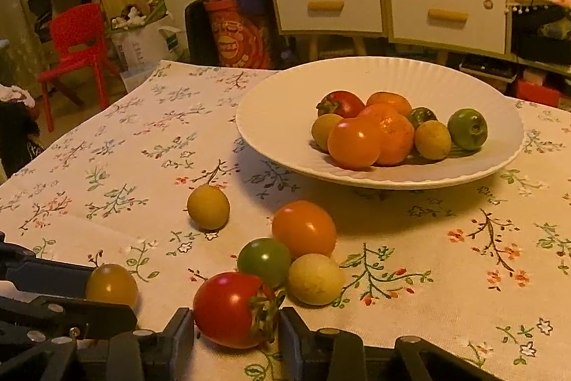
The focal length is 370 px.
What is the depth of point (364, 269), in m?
0.183
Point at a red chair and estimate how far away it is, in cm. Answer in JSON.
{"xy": [74, 47], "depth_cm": 149.6}
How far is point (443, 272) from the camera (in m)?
0.166
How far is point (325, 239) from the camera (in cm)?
18.4
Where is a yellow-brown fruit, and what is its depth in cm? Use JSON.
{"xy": [208, 207], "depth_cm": 22.7}
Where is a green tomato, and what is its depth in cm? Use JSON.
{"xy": [264, 261], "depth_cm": 17.8}
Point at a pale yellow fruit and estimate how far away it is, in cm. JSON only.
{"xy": [315, 279], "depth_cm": 16.6}
